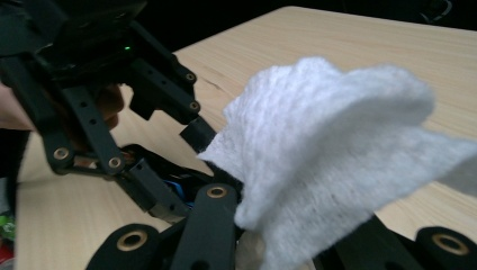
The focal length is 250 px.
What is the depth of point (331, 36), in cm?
42.7
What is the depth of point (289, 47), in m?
0.419
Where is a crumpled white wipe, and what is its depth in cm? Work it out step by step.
Pixel: (327, 147)
Opposite edges: (244, 187), (430, 91)
Span in pixels = √((430 − 244)² + (187 − 91)²) = 209 px
True span ≈ 5.2 cm
Depth = focal length × true span ÷ span in pixels = 250 × 5.2 ÷ 209 = 6.2 cm
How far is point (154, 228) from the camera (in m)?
0.062
